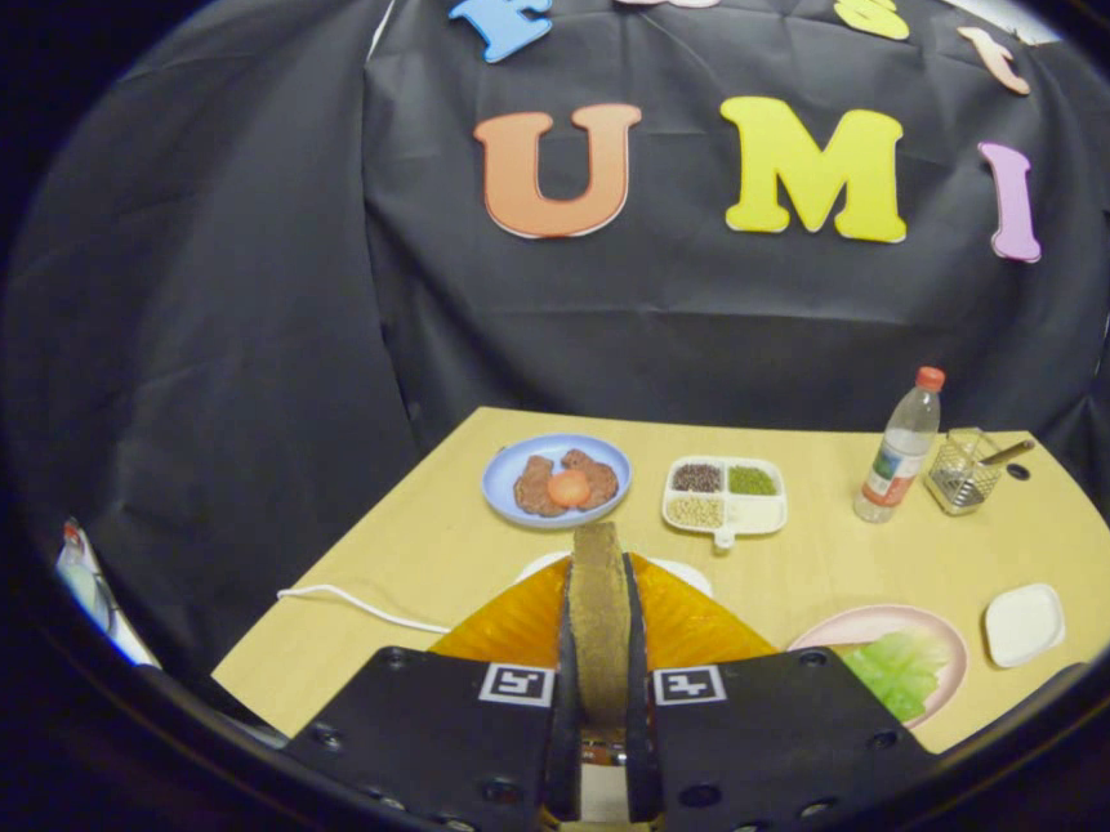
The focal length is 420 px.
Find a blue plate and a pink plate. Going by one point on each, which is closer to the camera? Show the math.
Blue plate: pixel (551, 447), depth ≈ 62.5 cm
Pink plate: pixel (855, 627), depth ≈ 27.7 cm
Compare the depths: 27.7 < 62.5
Closer to the camera: pink plate
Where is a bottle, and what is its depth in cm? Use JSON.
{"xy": [912, 428], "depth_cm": 39.2}
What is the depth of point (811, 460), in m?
0.60
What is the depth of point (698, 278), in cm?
73.7
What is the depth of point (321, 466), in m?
0.65
